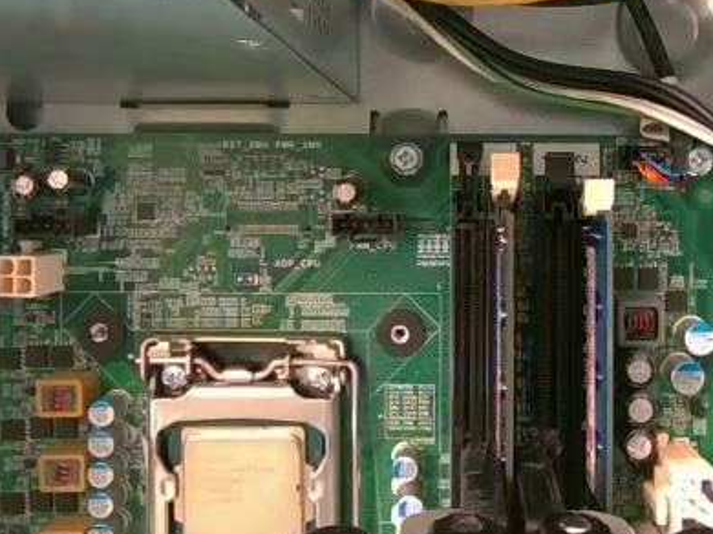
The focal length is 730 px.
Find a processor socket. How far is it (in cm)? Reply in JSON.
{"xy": [251, 472], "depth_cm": 17.4}
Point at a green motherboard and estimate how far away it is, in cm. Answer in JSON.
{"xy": [291, 258], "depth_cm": 18.0}
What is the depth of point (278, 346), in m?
0.178
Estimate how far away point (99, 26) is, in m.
0.100
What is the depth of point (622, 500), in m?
0.171
